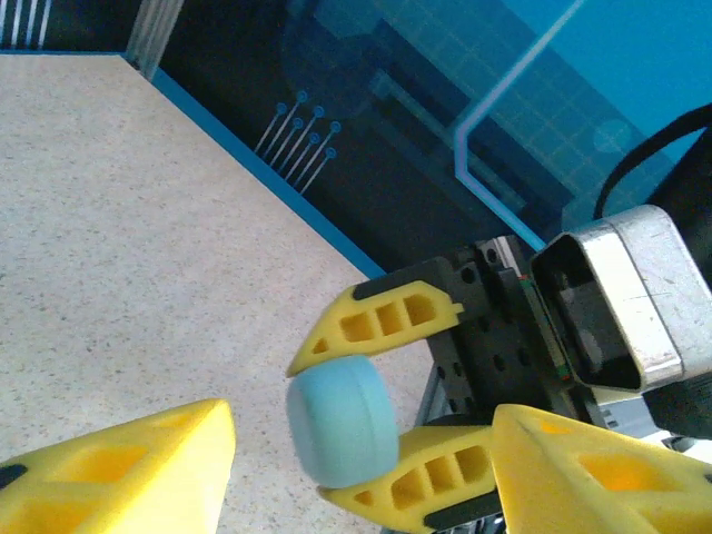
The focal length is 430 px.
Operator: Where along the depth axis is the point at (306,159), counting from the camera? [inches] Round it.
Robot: About 29 inches.
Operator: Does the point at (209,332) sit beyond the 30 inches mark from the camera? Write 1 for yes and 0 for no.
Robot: 0
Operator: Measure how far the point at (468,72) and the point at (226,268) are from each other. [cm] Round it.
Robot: About 42 centimetres.
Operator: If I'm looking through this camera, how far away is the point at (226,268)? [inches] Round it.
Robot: About 21 inches.
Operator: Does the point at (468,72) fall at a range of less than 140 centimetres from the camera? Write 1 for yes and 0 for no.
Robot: 1
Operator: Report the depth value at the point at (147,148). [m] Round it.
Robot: About 0.59 metres.
